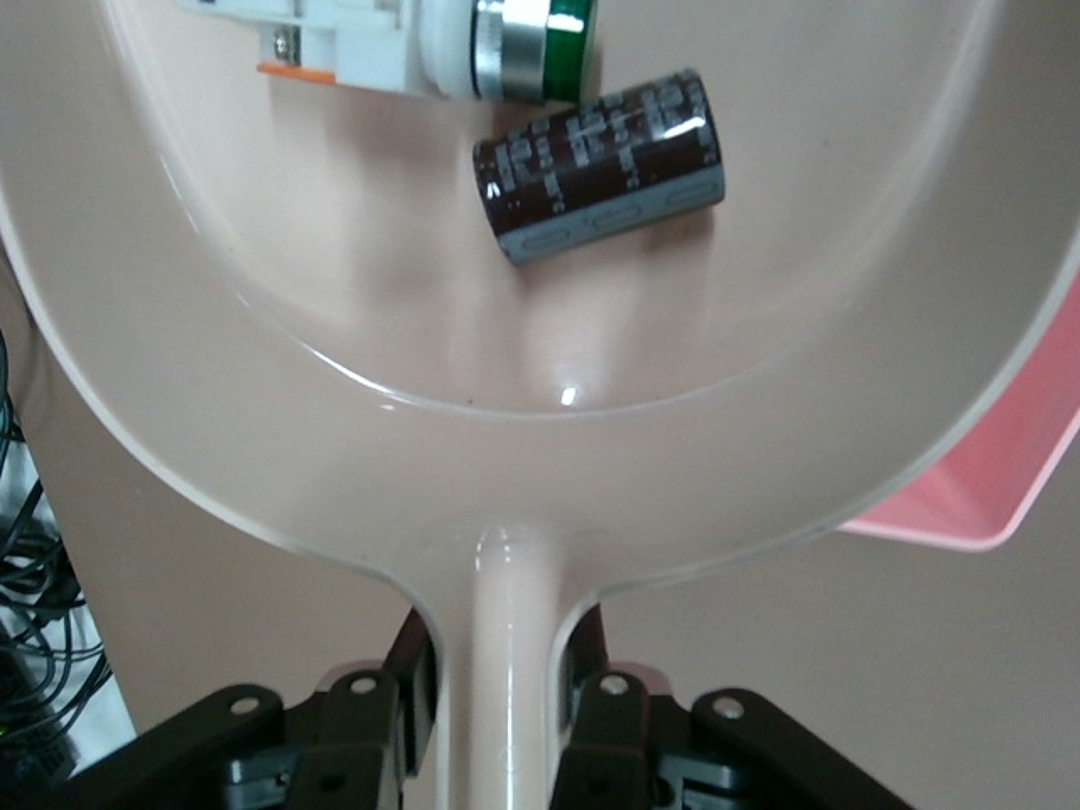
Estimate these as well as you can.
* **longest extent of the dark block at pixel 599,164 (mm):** 59
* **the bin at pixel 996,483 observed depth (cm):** 28
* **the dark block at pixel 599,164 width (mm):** 31
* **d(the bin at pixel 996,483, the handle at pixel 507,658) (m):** 0.25
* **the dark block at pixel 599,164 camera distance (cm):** 16
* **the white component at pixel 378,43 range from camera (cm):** 15
